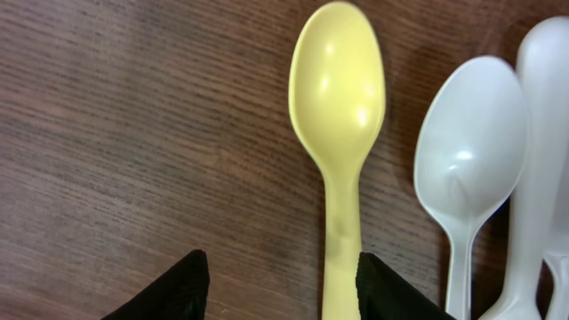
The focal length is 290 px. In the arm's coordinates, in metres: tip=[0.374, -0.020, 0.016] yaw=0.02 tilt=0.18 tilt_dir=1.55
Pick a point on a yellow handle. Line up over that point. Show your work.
Yellow handle: pixel (339, 244)
Spot straight below the gripper: (281, 225)
Offset right in the picture ≈ 0.023 m
Offset up in the picture ≈ -0.004 m
Picture right, in the arm's axes = (cos(yaw), sin(yaw)) = (cos(0.02), sin(0.02)) = (1.000, 0.020)
Picture up, in the arm's axes = (-sin(yaw), cos(yaw)) = (-0.020, 1.000)
Move = offset right · picture right + offset up · picture up = 0.023 · (1.000, 0.020) + (-0.004) · (-0.020, 1.000) = (0.023, -0.004) m
New position = tip + move = (0.374, -0.020) + (0.023, -0.004) = (0.397, -0.024) m
Distance to move = √(0.023² + (-0.004)²) = 0.023 m
Lined up to begin with (within 0.02 m)? 0.023 ≥ 0.02, so no
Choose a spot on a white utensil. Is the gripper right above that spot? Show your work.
White utensil: pixel (473, 137)
Spot straight below the gripper: (281, 225)
Offset right in the picture ≈ 0.065 m
Offset up in the picture ≈ 0.041 m
Picture right, in the arm's axes = (cos(yaw), sin(yaw)) = (cos(0.02), sin(0.02)) = (1.000, 0.020)
Picture up, in the arm's axes = (-sin(yaw), cos(yaw)) = (-0.020, 1.000)
Move = offset right · picture right + offset up · picture up = 0.065 · (1.000, 0.020) + 0.041 · (-0.020, 1.000) = (0.064, 0.042) m
New position = tip + move = (0.374, -0.020) + (0.064, 0.042) = (0.438, 0.022) m
Distance to move = √(0.064² + 0.042²) = 0.077 m
Lined up (within 0.02 m)? 0.077 ≥ 0.02, so no
